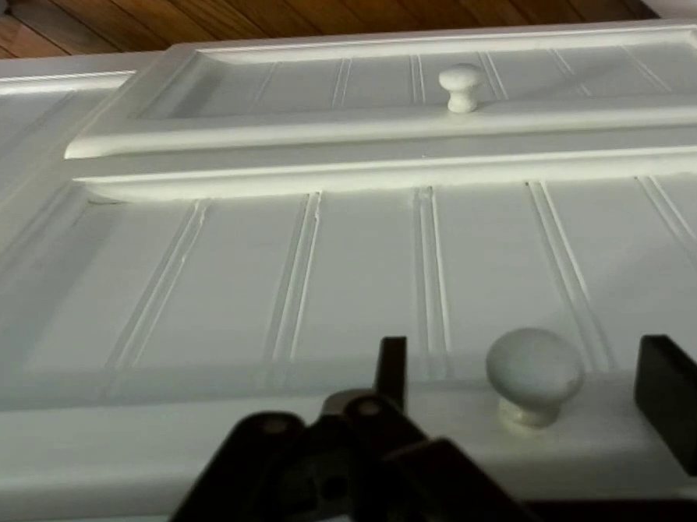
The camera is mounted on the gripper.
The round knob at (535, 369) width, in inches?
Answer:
That'd be about 1.0 in.
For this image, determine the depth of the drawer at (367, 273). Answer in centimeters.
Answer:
Roughly 24.5 cm from the viewpoint.
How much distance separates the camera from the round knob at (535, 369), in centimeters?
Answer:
I'd say 16.2 cm.
